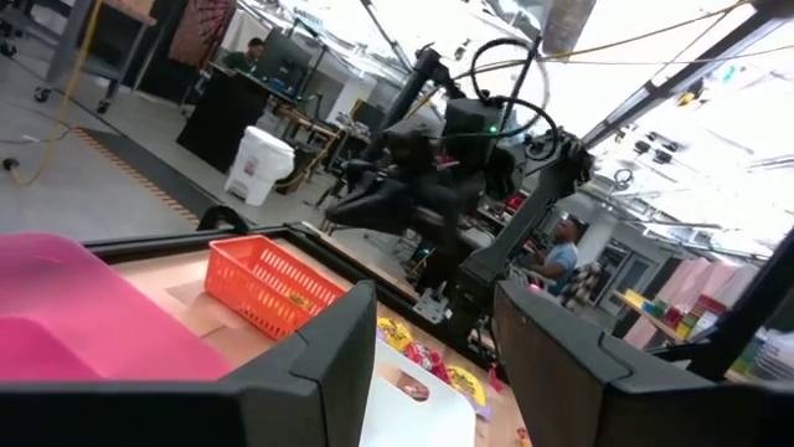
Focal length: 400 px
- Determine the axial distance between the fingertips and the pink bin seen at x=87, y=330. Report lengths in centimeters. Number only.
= 15.5
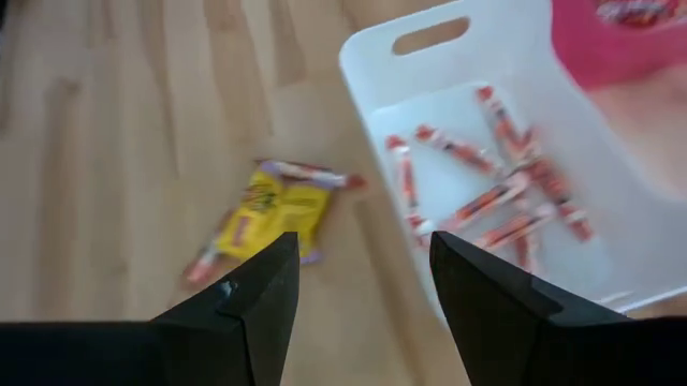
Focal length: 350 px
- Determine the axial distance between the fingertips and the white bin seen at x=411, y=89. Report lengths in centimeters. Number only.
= 19.3
